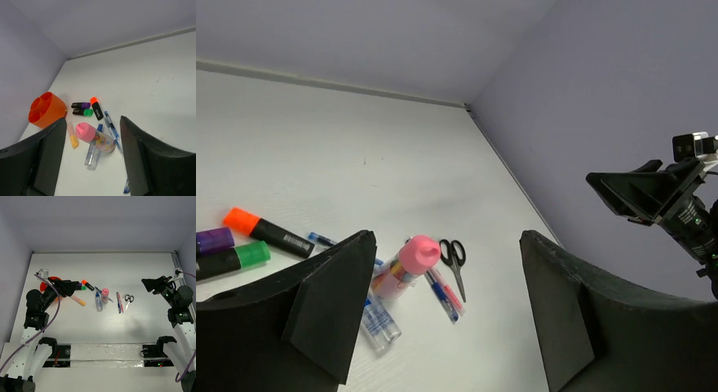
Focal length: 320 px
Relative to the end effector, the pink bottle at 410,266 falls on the left.
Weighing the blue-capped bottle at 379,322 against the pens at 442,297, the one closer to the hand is the blue-capped bottle.
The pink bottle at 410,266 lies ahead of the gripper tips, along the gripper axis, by 4 inches.
